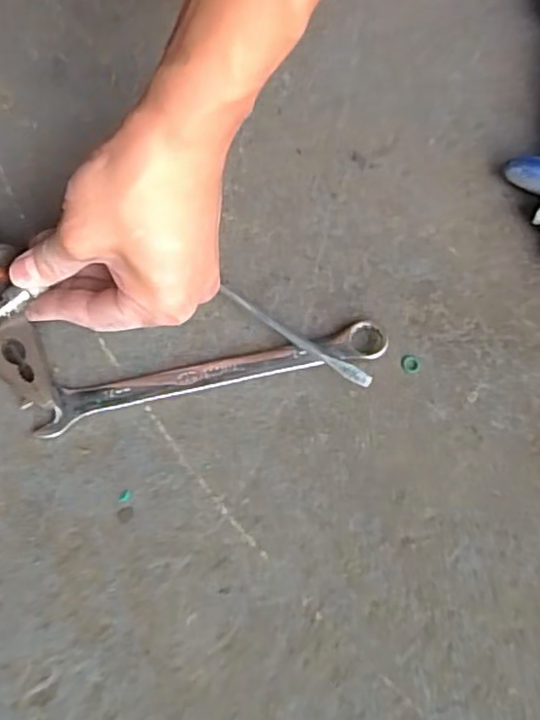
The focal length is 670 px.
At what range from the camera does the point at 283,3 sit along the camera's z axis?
22.8 cm

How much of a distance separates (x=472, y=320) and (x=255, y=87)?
0.573 feet

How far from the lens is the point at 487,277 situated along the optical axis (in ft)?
1.21

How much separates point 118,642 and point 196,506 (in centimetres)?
6.9

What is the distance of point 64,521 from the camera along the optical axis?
1.008 ft

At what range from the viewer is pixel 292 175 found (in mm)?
387

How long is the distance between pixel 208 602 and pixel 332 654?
0.190 feet

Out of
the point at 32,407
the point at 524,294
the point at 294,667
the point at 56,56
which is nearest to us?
the point at 294,667

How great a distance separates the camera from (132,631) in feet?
0.96

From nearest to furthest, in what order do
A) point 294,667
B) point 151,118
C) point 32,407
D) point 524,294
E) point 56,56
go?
point 151,118, point 294,667, point 32,407, point 524,294, point 56,56

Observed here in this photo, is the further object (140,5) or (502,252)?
(140,5)

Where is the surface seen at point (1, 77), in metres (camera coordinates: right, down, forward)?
(-0.169, -0.178, 0.402)

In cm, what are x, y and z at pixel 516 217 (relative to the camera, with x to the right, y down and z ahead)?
(13.5, -8.0, 38.7)

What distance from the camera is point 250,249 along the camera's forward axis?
366 millimetres

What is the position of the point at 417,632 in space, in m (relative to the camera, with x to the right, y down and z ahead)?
(0.064, 0.120, 0.303)

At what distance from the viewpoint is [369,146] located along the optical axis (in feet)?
1.31

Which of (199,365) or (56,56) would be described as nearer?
(199,365)

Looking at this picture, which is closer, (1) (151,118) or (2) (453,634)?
(1) (151,118)

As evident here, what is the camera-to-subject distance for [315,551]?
312 mm

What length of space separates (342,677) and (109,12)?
40.7 cm

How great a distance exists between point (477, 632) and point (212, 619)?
0.12 metres

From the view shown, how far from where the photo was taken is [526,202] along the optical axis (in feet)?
1.27

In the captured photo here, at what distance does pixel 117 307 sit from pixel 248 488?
106 millimetres
